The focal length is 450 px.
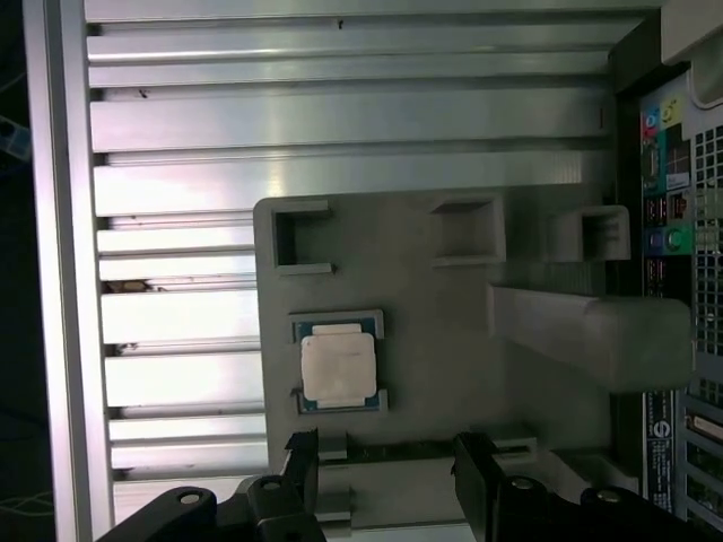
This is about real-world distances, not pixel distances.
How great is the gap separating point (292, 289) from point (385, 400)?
0.087 metres

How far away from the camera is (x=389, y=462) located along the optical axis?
0.255m

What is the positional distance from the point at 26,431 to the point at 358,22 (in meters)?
1.268

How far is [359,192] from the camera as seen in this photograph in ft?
0.911

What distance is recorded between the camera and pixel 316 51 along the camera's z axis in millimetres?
276

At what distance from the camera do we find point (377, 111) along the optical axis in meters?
0.278

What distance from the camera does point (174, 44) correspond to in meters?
0.273

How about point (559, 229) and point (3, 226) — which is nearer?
point (559, 229)

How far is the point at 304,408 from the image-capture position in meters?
0.264

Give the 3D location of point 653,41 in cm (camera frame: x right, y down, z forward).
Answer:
(15.3, -12.3, 23.1)

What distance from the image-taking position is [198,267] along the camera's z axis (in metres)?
0.279

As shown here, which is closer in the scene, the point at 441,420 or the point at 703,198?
the point at 703,198

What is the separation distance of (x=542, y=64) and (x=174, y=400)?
314 millimetres

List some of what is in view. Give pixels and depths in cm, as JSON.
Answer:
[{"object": "cpu", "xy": [337, 366], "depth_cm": 26.0}]

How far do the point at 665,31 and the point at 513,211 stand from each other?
0.379ft

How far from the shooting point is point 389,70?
27.7 cm

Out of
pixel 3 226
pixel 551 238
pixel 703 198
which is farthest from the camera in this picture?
pixel 3 226

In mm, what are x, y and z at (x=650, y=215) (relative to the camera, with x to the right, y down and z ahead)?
(169, -36, 259)
